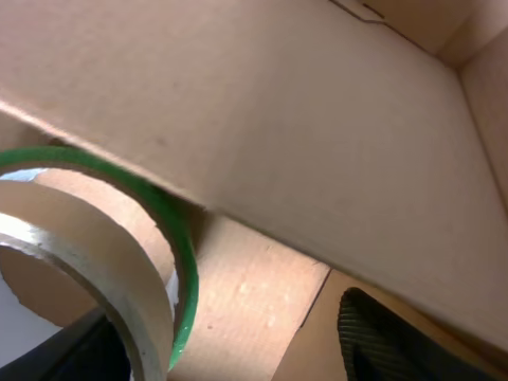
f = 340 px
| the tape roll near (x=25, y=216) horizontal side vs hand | left |
